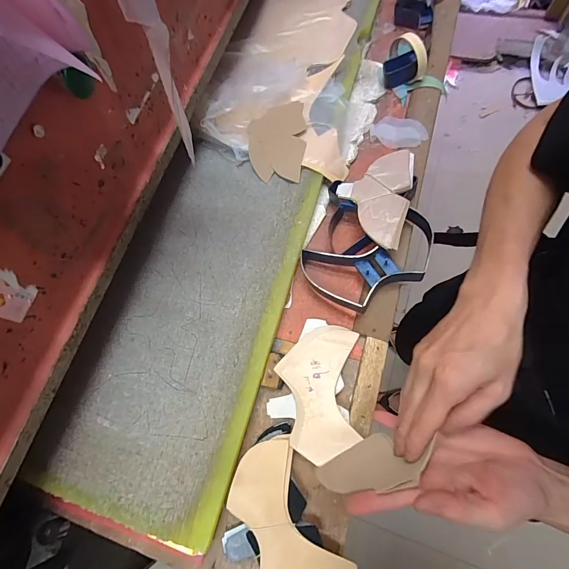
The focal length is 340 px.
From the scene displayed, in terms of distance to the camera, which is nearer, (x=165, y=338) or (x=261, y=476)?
(x=261, y=476)

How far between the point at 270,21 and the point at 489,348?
772 millimetres

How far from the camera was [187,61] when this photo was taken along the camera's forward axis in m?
0.527

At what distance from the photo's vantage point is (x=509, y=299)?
29.5 cm

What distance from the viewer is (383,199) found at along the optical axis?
0.519m

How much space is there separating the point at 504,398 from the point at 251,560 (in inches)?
14.35

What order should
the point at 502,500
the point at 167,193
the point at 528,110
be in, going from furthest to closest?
the point at 528,110
the point at 167,193
the point at 502,500

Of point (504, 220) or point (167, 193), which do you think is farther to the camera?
point (167, 193)

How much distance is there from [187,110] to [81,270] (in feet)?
1.010

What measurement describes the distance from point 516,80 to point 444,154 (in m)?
0.681

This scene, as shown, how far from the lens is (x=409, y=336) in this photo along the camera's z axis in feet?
2.806

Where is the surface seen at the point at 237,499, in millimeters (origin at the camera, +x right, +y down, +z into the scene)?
(-59, 270, 421)

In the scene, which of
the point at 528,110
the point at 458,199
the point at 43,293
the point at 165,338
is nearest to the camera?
the point at 43,293

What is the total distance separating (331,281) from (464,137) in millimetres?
1686

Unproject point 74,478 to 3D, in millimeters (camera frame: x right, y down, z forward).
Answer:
(-276, 256, 441)

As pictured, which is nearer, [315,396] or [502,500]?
[502,500]

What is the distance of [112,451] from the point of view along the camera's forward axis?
453mm

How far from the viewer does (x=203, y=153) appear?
621mm

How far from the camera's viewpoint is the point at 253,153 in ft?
1.931

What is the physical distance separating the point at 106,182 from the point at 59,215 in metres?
0.079

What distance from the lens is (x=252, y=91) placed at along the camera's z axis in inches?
24.47

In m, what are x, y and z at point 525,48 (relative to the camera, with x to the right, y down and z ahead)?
(1.396, -1.366, 1.937)

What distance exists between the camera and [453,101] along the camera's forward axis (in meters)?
1.871
